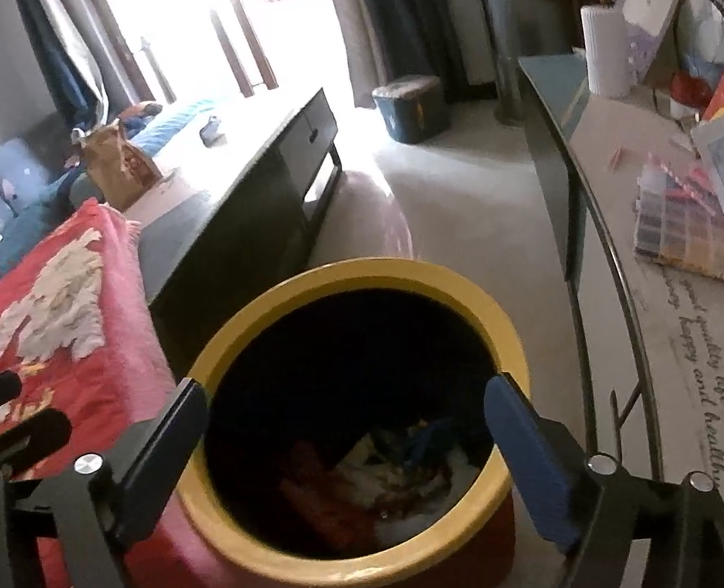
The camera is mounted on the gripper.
* **depth at pixel (597,126):** 0.58 m
* **pixel (312,186) distance to camera:** 1.36 m
* **pixel (189,56) range from camera:** 2.18 m
* **range offset pixel (37,175) behind pixel (306,227):** 0.85 m
* **pixel (397,60) camera depth:** 1.70 m
